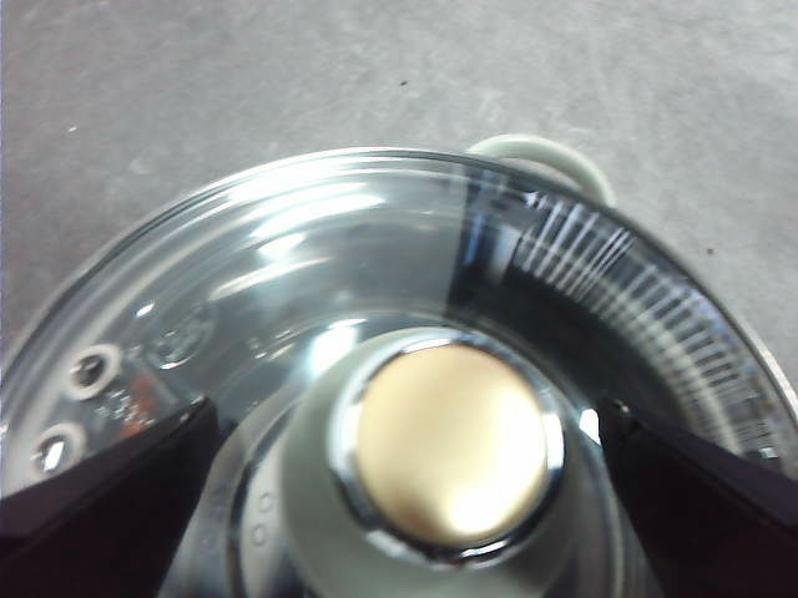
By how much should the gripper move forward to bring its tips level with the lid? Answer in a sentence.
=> The forward offset of the lid from the gripper's fingertips along the approach axis is 8.0 cm.
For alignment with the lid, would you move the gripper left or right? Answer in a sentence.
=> The lateral correction needed for the lid is to the left.
